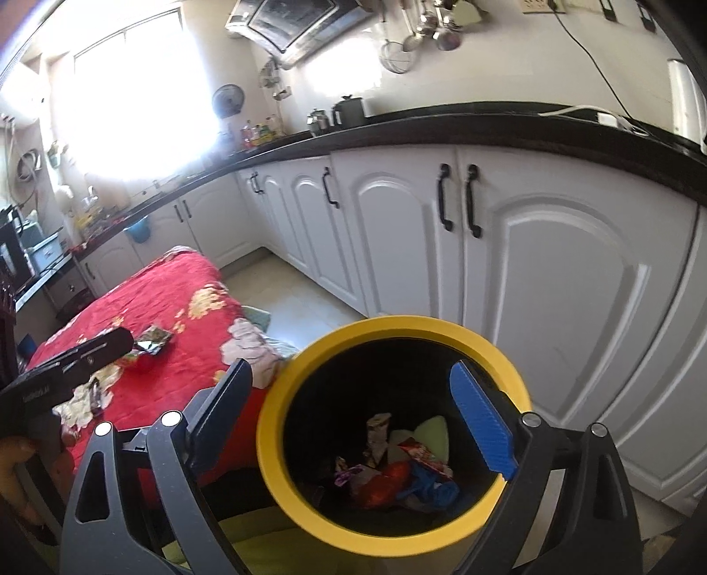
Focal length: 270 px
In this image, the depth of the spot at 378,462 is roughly 38.3 centimeters.
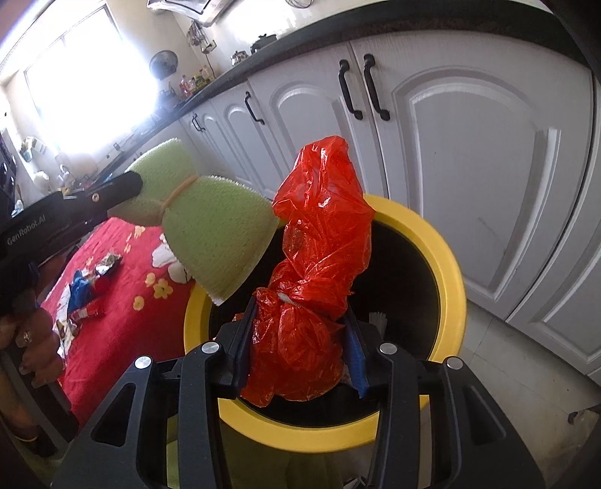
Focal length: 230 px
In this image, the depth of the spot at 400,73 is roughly 25.3 centimeters.
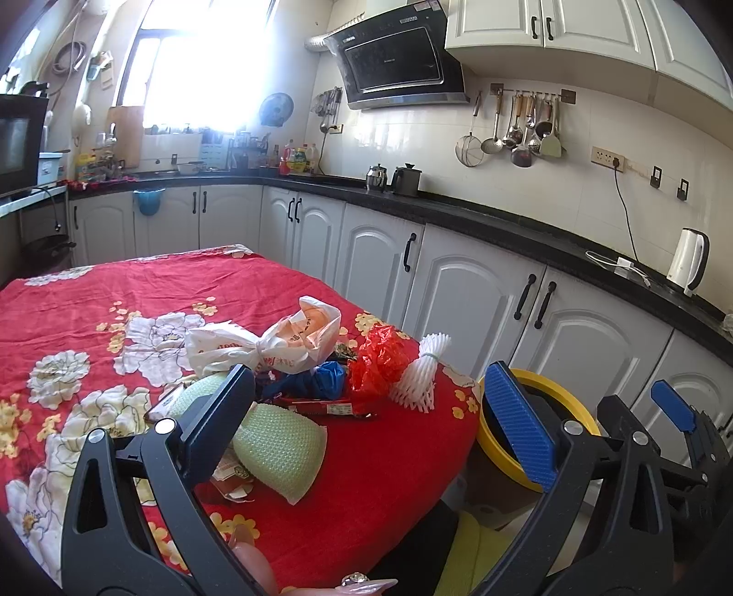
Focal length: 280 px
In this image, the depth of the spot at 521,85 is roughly 90.2 centimeters.
